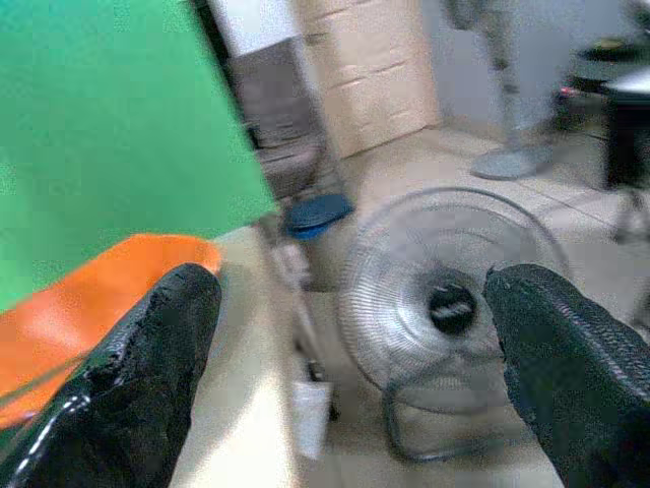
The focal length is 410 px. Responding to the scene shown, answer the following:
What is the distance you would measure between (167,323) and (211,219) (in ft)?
1.31

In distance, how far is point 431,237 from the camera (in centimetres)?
76.7

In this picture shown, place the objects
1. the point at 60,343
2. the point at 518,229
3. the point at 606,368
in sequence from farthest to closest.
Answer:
1. the point at 518,229
2. the point at 60,343
3. the point at 606,368

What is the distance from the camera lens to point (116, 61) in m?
0.38

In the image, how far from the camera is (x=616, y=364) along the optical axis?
61 millimetres

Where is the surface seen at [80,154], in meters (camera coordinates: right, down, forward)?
(-0.240, -0.086, 0.406)

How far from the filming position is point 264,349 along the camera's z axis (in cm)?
28.4

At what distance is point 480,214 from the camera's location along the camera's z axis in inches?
28.82

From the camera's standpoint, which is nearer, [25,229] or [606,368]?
[606,368]

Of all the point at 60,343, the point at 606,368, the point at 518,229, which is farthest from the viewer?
the point at 518,229

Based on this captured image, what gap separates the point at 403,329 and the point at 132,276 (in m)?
0.51

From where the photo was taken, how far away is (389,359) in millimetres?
758

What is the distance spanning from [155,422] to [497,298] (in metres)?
0.08

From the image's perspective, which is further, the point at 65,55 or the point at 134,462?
the point at 65,55

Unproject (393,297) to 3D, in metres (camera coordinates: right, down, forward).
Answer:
(0.126, 0.102, 0.753)

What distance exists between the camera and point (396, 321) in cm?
74.3

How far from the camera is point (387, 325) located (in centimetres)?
74.7

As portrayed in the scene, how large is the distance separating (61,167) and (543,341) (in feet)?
1.50

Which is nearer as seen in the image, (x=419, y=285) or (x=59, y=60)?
(x=59, y=60)

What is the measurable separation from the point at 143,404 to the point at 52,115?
0.42 m

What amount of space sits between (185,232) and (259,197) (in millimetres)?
91

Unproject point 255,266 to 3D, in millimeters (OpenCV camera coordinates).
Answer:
(-64, 24, 388)

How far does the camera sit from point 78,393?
2.31 inches
